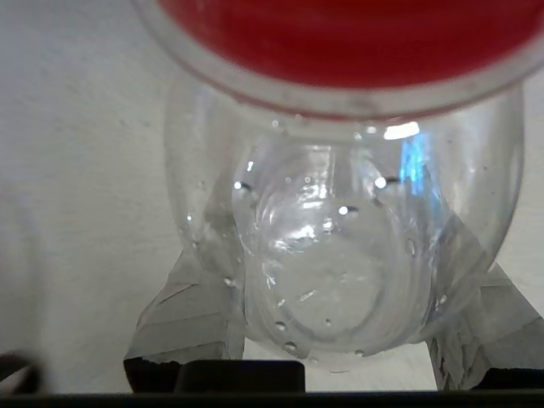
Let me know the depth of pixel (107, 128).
0.294 m
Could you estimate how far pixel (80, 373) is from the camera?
0.265 m
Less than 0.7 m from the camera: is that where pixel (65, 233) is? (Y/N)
Y
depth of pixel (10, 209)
0.288 m
